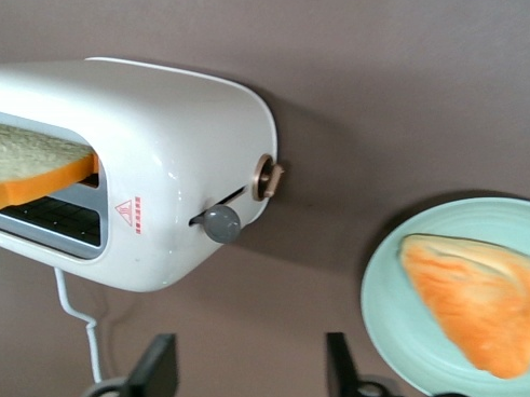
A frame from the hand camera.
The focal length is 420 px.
Relative to the gripper's current aim, how far over and up or down is the red triangle sticker at column 125, row 209?
A) right by 8.2 centimeters and up by 3.5 centimeters
B) right by 8.2 centimeters and down by 3.5 centimeters
C) left by 8.2 centimeters and up by 3.5 centimeters
D) left by 8.2 centimeters and down by 3.5 centimeters
C)

What's the hand-relative offset to the toaster at column 147, row 154?
A) right by 6.4 centimeters, up by 6.7 centimeters and forward by 8.5 centimeters
B) left by 6.4 centimeters, up by 6.7 centimeters and forward by 8.5 centimeters
C) left by 6.4 centimeters, down by 6.7 centimeters and forward by 8.5 centimeters
D) right by 6.4 centimeters, down by 6.7 centimeters and forward by 8.5 centimeters
B)

Lateral offset, tool tip to the green plate at column 405, row 339?
A) left by 12.3 centimeters
B) right by 12.3 centimeters
B)

wrist cam: the brown dial at column 270, row 177 above or below the jaws' center line, how far
A) down by 4.7 centimeters
B) up by 4.7 centimeters
B)

